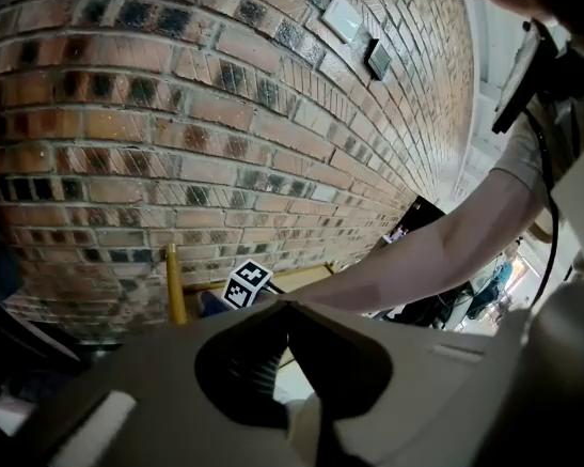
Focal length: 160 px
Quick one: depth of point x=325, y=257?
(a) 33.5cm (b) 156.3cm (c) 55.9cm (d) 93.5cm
d
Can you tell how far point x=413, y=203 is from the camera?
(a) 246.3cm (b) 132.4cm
b
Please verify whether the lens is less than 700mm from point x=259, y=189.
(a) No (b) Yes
b
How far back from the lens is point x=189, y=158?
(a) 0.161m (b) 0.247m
b
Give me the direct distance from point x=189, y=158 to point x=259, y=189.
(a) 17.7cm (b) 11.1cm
a
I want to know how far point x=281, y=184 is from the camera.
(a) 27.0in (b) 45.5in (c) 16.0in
c
